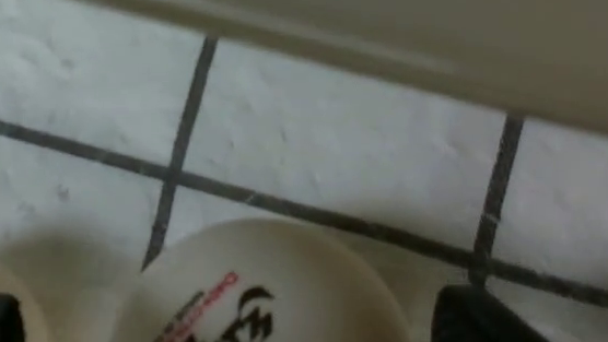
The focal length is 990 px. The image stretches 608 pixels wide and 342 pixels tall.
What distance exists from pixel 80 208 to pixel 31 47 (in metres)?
0.030

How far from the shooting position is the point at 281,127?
0.155 m

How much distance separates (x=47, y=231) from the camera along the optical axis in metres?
0.161

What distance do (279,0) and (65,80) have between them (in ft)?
0.352

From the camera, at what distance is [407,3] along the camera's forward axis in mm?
62

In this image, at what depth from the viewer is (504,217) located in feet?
0.486

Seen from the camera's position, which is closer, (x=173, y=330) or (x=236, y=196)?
(x=173, y=330)

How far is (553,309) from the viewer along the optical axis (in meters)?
0.146

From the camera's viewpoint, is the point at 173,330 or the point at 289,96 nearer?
the point at 173,330

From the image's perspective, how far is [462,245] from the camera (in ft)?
0.489

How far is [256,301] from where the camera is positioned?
12.0 cm

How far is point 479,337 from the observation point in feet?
0.344

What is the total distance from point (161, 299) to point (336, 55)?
67 millimetres

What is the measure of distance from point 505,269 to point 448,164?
0.017m

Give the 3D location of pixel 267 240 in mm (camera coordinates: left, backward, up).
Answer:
(5, -128, -9)

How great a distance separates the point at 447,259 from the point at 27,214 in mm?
68

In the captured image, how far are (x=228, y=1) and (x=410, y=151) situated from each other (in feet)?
0.296

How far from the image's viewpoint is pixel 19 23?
0.546ft

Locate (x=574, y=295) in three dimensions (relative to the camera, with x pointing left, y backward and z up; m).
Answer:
(-0.037, -0.146, -0.017)

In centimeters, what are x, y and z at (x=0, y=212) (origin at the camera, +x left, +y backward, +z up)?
(5.1, -16.3, -0.7)
